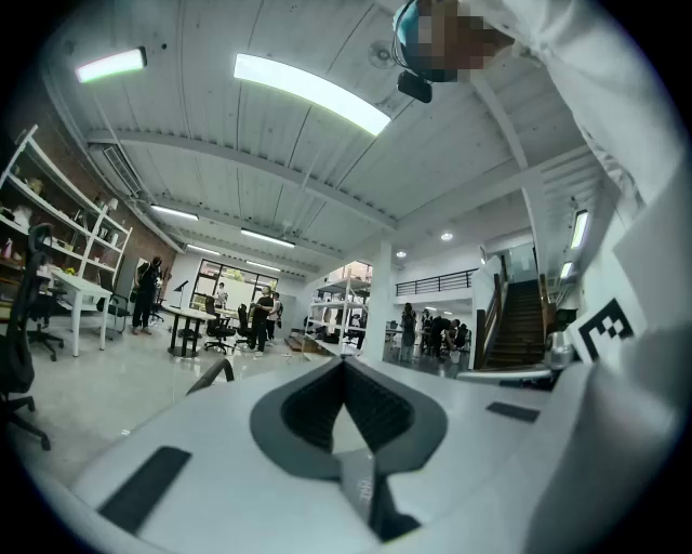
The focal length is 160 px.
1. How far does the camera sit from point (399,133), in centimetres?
126.9
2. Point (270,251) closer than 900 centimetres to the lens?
Yes.
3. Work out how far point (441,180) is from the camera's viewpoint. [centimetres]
171.3
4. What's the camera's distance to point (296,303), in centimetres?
559.9
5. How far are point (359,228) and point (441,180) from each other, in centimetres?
175.5
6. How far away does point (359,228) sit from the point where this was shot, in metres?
3.171
